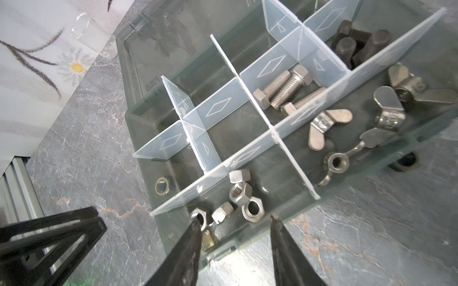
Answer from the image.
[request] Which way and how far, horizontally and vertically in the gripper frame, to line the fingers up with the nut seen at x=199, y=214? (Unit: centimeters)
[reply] Left: 4.1 cm; down: 8.1 cm.
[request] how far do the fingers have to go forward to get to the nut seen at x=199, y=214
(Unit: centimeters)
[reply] Approximately 7.5 cm.
